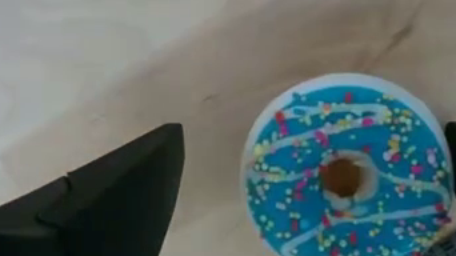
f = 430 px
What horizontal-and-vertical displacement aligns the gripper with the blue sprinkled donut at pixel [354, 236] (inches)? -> right 0.2, then down 0.3
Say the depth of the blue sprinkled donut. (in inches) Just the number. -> 3.5
